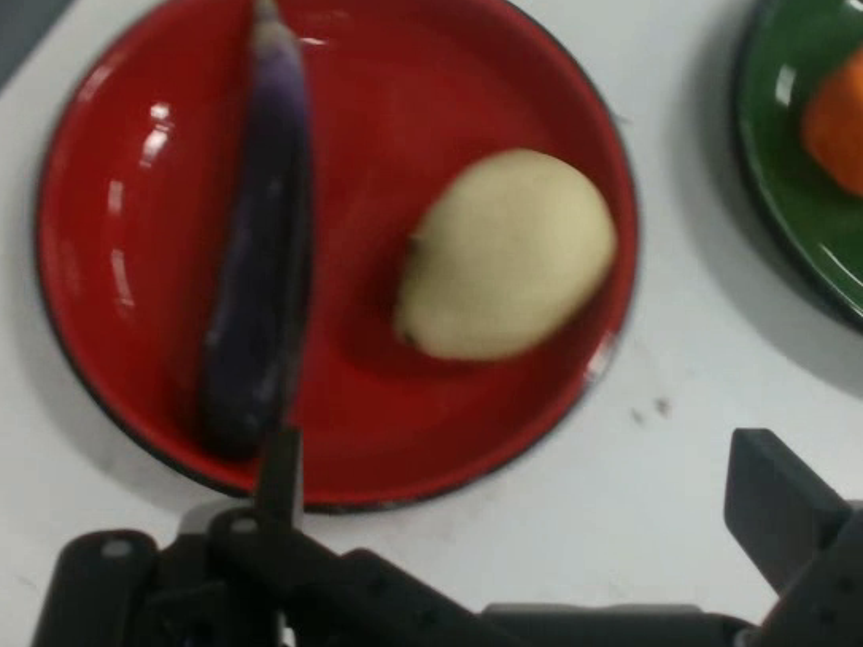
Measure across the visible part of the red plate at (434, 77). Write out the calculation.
Physical span ~ 23.8 cm
Opposite edges: (43, 175), (632, 284)
Span in pixels = sqrt((632 - 43)**2 + (284 - 175)**2) = 599 px
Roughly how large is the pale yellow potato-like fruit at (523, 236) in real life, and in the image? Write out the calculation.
Physical span ~ 8.6 cm
Opposite edges: (427, 352), (577, 172)
Span in pixels = sqrt((577 - 427)**2 + (352 - 172)**2) = 234 px
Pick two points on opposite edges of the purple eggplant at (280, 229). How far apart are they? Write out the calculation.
Physical span ~ 3.2 cm
Opposite edges: (231, 223), (310, 234)
Span in pixels = sqrt((310 - 231)**2 + (234 - 223)**2) = 80 px
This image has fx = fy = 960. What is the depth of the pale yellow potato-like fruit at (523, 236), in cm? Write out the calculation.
Depth = focal length * physical span / span in pixels = 960 * 8.6 / 234 = 35.3 cm
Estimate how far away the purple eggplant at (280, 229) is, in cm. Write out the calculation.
Depth = focal length * physical span / span in pixels = 960 * 3.2 / 80 = 38.4 cm
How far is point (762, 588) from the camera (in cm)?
36.9
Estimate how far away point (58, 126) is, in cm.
40.3
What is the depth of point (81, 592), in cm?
11.2
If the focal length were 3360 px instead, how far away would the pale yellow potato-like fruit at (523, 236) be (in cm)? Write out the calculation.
Depth = focal length * physical span / span in pixels = 3360 * 8.6 / 234 = 123.5 cm
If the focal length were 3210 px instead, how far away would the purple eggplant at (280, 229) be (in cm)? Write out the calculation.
Depth = focal length * physical span / span in pixels = 3210 * 3.2 / 80 = 128.4 cm
